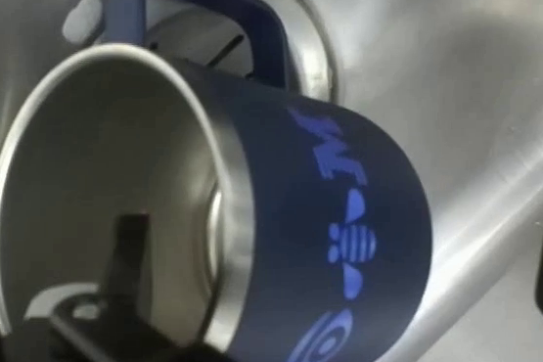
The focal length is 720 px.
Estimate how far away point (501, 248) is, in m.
0.332
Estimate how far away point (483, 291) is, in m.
0.331
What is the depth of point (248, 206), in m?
0.144
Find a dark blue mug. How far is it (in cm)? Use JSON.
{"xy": [272, 184], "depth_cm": 15.0}
